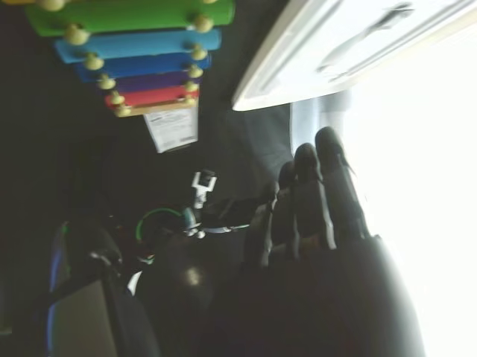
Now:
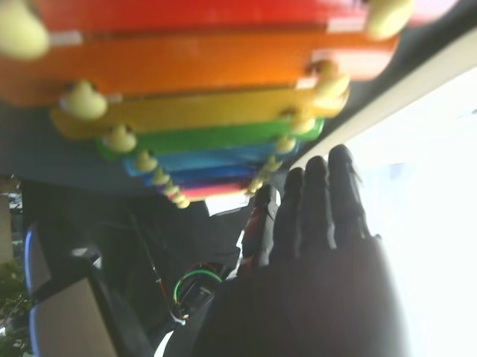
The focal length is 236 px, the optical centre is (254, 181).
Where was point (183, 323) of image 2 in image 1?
[149, 262]
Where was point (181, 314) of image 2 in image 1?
[146, 254]
